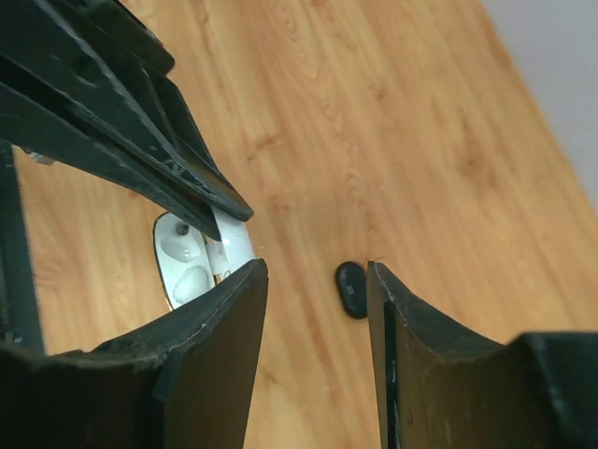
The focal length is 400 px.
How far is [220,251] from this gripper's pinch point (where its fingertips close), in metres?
0.051

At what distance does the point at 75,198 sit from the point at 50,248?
0.060 meters

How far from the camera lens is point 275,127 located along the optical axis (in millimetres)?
531

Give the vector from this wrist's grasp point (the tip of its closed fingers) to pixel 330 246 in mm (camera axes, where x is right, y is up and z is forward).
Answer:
(33, -10, 338)

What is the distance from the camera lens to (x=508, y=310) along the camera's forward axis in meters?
0.482

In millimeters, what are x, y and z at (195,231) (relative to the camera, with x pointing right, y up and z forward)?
(-46, -3, 184)

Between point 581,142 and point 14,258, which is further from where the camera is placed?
point 581,142

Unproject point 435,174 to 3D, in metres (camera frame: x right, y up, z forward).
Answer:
(0.187, 0.068, 0.533)

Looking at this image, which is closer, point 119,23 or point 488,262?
point 119,23

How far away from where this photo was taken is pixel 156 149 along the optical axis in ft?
0.493

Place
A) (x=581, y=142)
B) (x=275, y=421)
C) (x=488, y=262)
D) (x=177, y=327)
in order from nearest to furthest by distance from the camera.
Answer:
(x=177, y=327)
(x=275, y=421)
(x=488, y=262)
(x=581, y=142)

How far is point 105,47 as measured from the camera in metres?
0.156

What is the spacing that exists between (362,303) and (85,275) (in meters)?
0.303

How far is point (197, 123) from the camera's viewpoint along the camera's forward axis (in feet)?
1.709

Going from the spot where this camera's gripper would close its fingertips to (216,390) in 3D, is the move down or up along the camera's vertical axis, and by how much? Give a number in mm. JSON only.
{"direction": "down", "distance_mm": 17}

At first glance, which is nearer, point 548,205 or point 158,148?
point 158,148

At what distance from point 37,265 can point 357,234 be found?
35.6 centimetres

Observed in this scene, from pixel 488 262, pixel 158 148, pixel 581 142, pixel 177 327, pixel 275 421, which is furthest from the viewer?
pixel 581 142

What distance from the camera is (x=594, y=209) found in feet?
1.771

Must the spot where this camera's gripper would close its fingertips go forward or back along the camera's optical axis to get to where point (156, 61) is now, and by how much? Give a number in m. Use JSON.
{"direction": "forward", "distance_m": 0.040}

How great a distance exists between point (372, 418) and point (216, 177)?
362mm

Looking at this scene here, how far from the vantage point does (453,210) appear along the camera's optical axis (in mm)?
518

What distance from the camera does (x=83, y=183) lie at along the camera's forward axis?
0.482m

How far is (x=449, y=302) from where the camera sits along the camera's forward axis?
479 millimetres

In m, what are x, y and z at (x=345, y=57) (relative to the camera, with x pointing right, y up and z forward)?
(0.068, 0.243, 0.578)

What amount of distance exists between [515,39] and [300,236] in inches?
18.40

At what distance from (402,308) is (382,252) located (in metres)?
0.407
